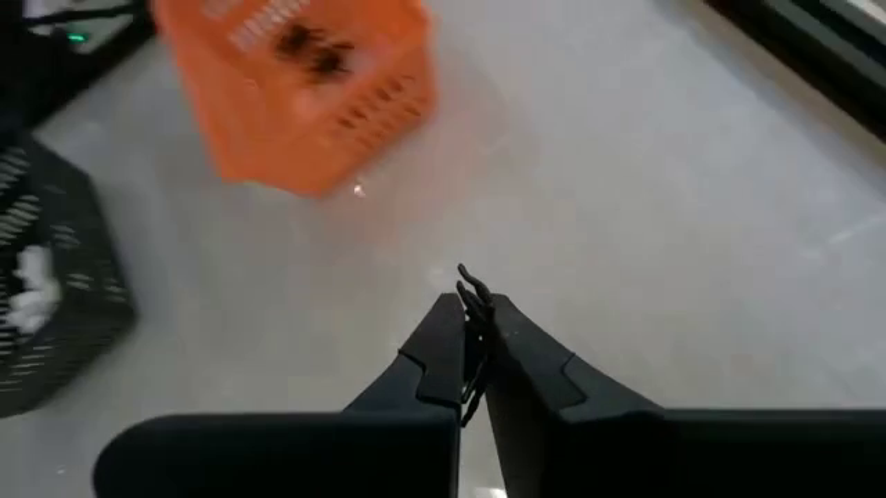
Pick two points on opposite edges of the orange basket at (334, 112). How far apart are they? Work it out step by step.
Physical size ≈ 12.1 cm
Edge pixels: (190, 98), (435, 98)
Size in pixels = 435 - 190 = 245 px
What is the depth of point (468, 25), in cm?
24.8
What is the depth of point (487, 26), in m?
0.243
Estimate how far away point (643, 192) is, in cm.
19.0
